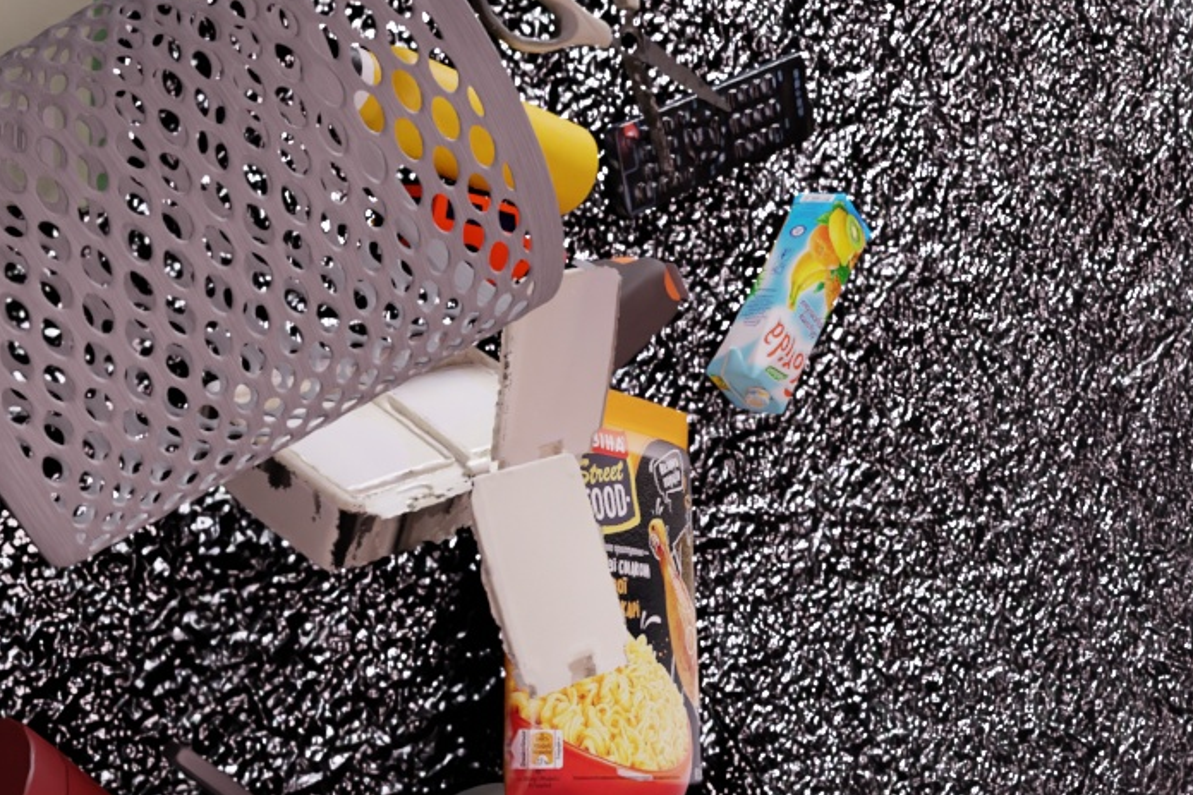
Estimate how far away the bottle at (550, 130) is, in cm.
67.0
